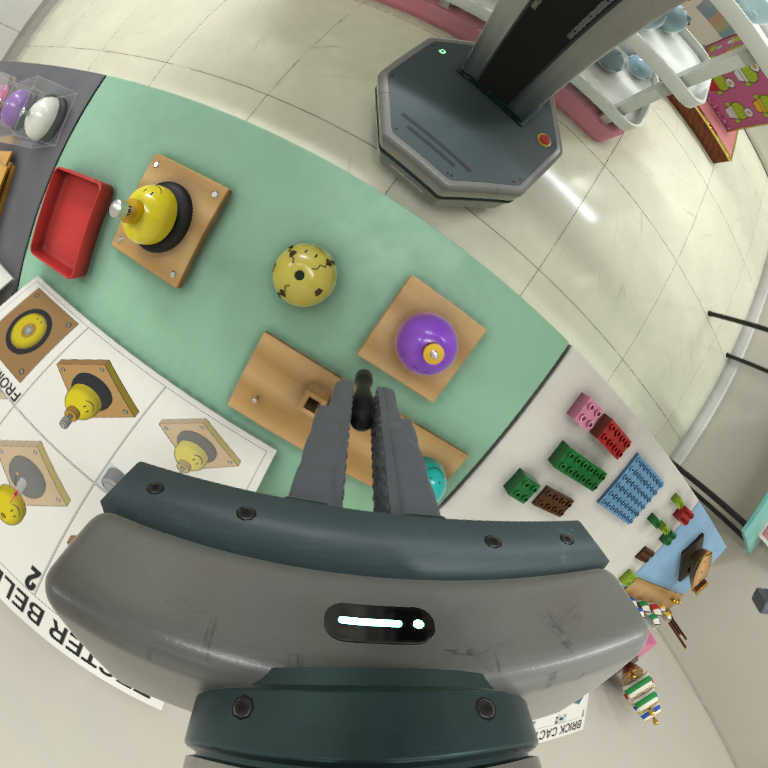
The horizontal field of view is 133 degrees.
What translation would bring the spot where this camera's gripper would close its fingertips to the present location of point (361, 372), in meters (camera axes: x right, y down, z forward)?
(-0.003, -0.020, 0.037)

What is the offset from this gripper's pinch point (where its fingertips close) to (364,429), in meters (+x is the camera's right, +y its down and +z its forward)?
(0.003, 0.014, -0.030)

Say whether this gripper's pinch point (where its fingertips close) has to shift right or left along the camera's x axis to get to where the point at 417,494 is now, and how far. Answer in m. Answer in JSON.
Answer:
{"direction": "right", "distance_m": 0.025}

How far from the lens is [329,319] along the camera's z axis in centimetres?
30.4

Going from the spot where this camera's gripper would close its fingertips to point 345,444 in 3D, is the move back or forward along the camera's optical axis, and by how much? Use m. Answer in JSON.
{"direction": "back", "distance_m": 0.080}

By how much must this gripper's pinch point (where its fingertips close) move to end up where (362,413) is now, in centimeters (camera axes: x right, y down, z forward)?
(0.2, 0.5, -3.1)

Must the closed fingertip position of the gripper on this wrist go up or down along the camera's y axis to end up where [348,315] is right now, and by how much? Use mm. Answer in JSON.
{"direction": "up", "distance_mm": 75}

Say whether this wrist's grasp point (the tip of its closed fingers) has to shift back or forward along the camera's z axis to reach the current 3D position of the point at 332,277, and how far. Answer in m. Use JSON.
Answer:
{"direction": "forward", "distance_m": 0.067}

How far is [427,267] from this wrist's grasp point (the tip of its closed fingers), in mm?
156

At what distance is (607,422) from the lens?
34.1 cm

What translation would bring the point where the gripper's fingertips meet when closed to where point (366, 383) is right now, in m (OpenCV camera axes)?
(0.002, -0.011, 0.019)

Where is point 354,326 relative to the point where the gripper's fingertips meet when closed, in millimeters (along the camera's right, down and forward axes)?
(-14, -65, 100)

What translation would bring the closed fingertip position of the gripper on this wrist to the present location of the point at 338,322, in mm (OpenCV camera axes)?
(-29, -69, 98)

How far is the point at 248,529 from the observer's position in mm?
61

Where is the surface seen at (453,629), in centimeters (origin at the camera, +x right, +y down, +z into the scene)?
(1.2, 4.3, 4.6)

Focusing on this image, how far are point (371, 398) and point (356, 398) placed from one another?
10 mm

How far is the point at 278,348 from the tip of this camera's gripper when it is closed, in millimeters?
136

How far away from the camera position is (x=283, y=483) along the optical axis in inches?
14.20

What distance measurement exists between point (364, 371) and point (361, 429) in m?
0.078
